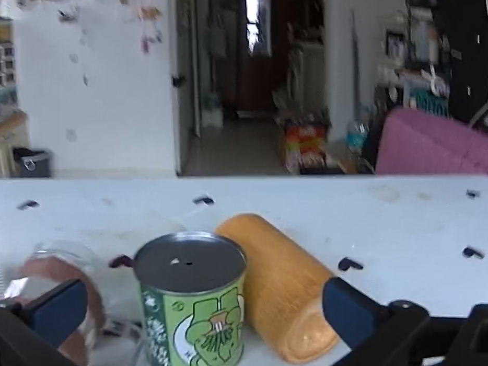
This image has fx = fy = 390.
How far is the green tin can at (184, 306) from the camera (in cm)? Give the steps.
True size ≈ 6.2 cm
Edge pixels: (142, 306), (243, 306)
Size in pixels = 243 - 142 = 101 px
Distance from the camera = focal length × true size / size in pixels = 390 × 6.2 / 101 = 23.9 cm
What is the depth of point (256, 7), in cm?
396.2
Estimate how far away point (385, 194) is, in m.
0.514
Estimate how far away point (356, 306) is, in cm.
10.0
